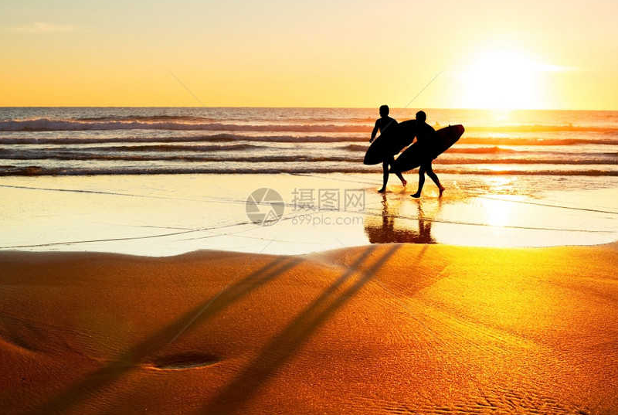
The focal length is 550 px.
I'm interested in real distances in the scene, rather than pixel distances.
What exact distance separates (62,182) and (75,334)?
31.6 feet

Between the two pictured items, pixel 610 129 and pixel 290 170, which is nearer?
pixel 290 170

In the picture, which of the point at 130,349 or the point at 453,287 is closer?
the point at 130,349

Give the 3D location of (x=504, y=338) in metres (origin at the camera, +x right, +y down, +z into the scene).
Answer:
(1.28, 0.86, 3.58)

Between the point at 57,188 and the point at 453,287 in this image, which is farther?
the point at 57,188

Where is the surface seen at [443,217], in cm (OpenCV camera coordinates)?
(207, 15, 844)

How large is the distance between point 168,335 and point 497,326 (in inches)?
88.6

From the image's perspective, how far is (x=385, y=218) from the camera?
8405mm

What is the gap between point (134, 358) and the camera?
10.7ft

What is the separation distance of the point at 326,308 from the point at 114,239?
3.56 meters

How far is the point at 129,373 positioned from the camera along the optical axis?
307 centimetres

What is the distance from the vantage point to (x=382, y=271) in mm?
5132

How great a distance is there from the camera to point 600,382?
3020 millimetres

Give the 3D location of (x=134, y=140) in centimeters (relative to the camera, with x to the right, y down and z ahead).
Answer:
(-811, -312, 2528)

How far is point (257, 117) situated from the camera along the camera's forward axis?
59945 mm

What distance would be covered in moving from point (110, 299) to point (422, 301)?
2.46 m

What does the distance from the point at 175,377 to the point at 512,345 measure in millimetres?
2073

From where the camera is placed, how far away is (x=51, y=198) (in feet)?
32.5

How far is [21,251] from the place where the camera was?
578cm

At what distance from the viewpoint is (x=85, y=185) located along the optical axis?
1173cm

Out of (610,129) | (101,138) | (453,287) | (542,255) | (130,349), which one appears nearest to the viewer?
(130,349)

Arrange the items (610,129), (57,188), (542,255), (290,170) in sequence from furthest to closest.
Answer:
1. (610,129)
2. (290,170)
3. (57,188)
4. (542,255)

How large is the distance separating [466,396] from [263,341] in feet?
4.30
